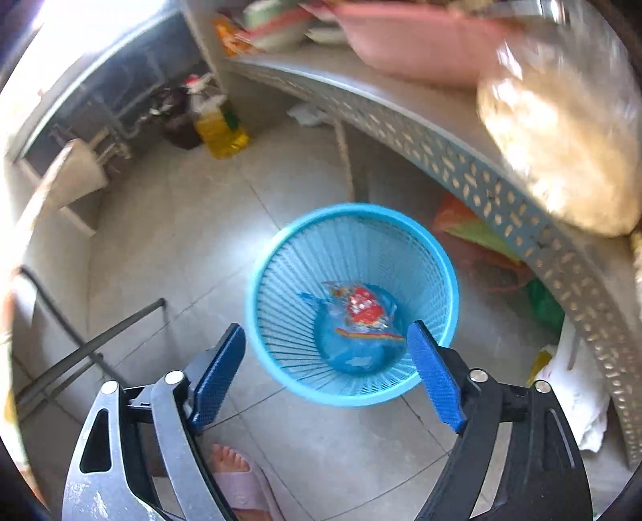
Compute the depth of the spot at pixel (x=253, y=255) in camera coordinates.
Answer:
60.1 cm.
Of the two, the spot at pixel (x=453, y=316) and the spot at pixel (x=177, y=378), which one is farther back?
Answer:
The spot at pixel (x=453, y=316).
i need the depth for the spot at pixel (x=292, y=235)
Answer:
33.7 cm.
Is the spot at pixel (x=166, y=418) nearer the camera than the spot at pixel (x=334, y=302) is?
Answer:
Yes.
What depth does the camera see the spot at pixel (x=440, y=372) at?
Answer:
7.5 cm.
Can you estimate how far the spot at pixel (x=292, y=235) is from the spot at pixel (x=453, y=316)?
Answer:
23.3 cm.
